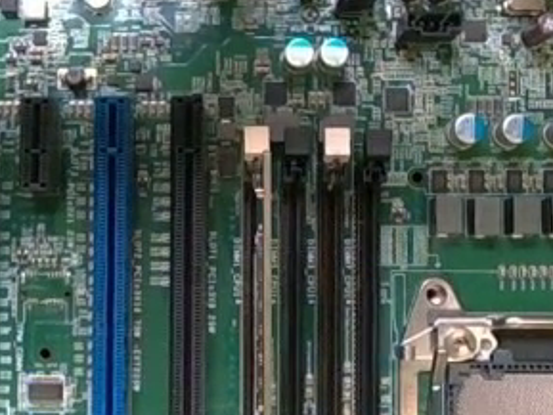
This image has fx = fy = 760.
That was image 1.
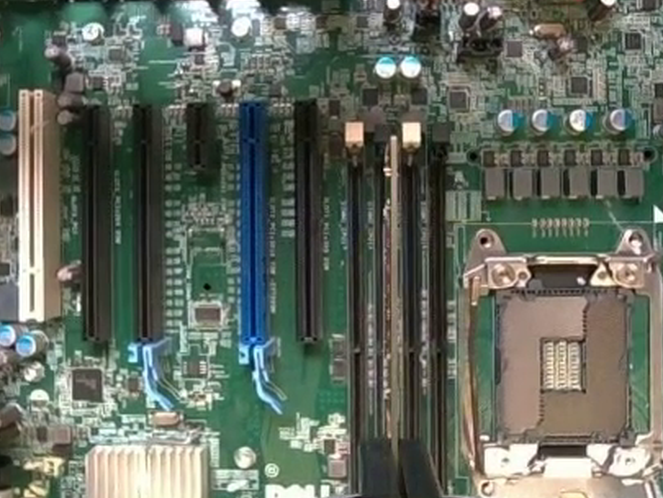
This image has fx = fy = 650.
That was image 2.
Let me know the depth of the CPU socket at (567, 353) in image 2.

0.244 m

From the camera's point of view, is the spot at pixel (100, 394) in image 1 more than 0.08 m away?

yes

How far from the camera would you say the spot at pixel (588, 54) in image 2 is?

0.240 m

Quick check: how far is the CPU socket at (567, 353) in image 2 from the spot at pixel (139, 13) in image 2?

0.211 m

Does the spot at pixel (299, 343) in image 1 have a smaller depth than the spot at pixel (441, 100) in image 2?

yes

